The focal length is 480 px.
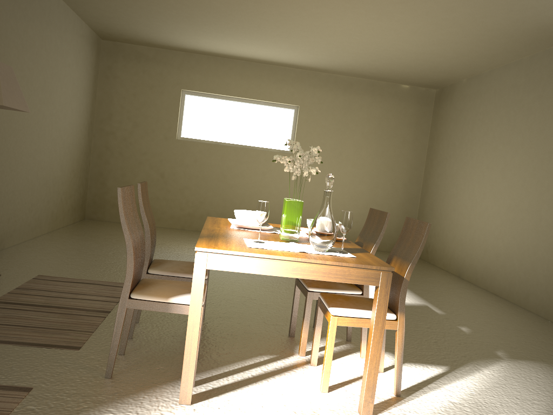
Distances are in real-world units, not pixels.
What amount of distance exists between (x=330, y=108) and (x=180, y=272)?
588 centimetres

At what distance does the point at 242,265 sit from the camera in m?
2.34

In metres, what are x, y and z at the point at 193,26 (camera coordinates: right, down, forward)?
(-1.13, -2.44, 6.47)

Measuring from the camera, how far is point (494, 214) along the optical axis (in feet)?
20.5

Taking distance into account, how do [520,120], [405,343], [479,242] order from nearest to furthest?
[405,343] < [520,120] < [479,242]

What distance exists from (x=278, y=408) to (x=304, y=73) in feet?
22.1

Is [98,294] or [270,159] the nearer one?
[98,294]

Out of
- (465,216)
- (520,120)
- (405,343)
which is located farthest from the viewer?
(465,216)

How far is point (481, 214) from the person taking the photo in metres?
6.56

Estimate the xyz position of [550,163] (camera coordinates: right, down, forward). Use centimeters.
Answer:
(302, -49, 528)

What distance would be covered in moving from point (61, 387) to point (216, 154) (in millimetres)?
6123

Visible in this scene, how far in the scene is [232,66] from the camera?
8137mm

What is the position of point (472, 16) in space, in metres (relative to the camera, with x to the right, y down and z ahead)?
(1.99, -1.93, 4.85)

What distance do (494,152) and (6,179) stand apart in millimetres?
5941

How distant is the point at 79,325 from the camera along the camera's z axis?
324cm

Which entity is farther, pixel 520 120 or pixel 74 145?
pixel 74 145

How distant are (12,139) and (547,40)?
233 inches

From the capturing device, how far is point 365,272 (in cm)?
241

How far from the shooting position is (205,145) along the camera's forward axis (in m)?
8.21

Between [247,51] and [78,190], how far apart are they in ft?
11.3

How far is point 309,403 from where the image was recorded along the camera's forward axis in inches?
100

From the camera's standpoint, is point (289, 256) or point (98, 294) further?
point (98, 294)

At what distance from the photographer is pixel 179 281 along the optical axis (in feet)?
9.30
